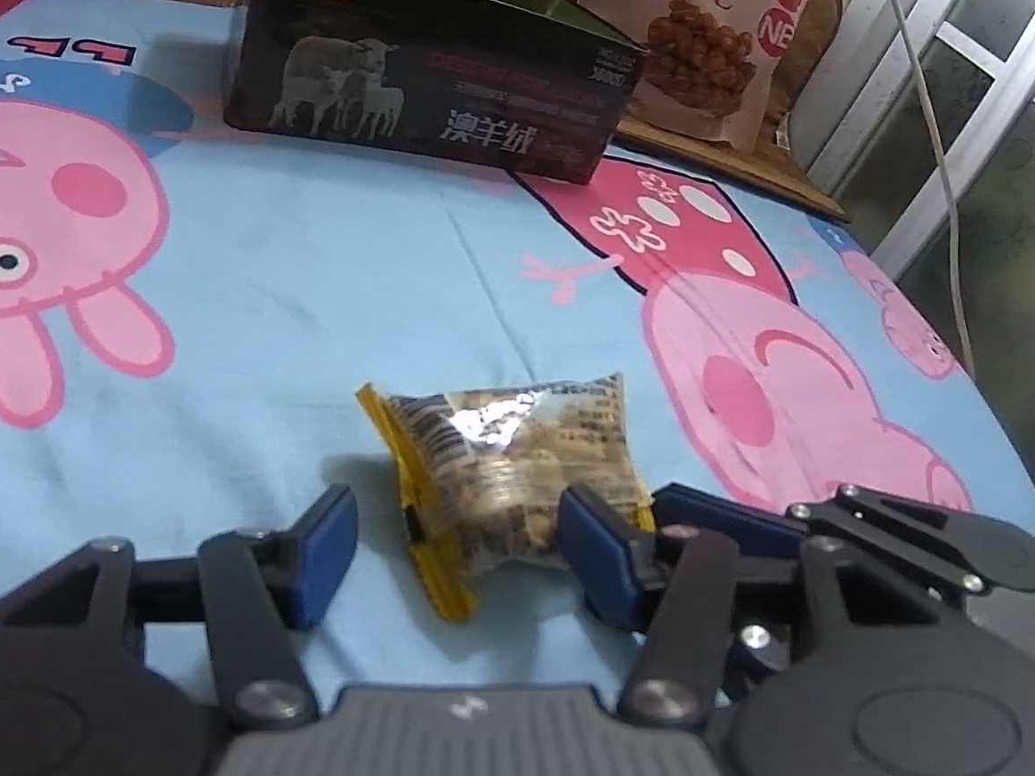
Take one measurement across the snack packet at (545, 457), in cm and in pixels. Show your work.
True size ≈ 6.1 cm
Endpoints: (403, 507), (624, 430)
Apparent size = sqrt((624 - 403)^2 + (507 - 430)^2) = 234 px
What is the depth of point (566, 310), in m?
0.268
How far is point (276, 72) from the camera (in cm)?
26.6
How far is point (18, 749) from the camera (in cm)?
4.4
